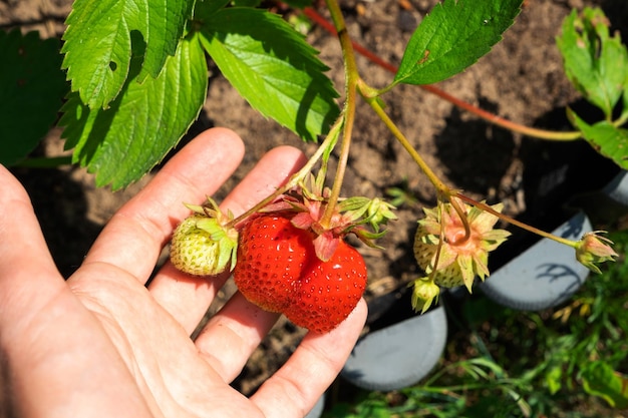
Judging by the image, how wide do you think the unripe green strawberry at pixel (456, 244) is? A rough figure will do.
Around 3 centimeters, I'd say.
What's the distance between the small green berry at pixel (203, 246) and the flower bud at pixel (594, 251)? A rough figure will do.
Around 14 centimeters, point to point.
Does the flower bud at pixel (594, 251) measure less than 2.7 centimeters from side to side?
yes
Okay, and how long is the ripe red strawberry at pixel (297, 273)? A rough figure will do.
5 centimeters, roughly.
